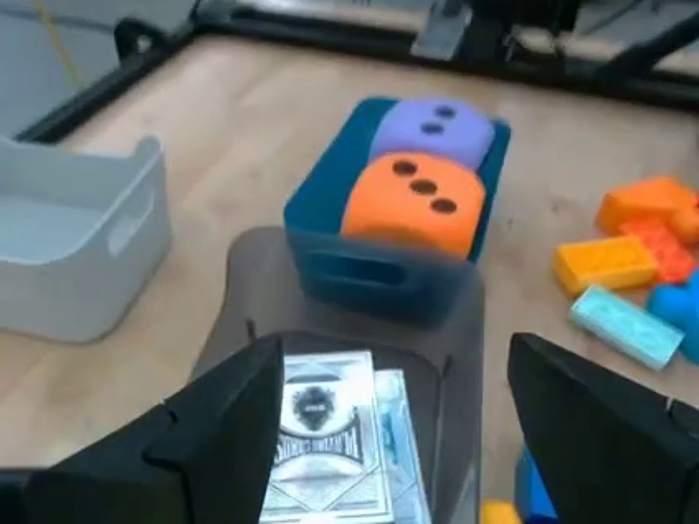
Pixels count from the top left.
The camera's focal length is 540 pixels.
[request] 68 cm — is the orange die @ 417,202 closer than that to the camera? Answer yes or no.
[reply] yes
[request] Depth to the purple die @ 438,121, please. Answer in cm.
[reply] 39.5 cm
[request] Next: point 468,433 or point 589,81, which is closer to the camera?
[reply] point 468,433
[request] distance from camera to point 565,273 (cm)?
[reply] 37.9 cm
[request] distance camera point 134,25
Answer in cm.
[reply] 63.4 cm
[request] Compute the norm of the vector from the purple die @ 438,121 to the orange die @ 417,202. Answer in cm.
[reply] 10.0 cm
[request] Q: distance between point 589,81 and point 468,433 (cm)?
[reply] 47.2 cm
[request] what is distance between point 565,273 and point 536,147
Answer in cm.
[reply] 19.1 cm
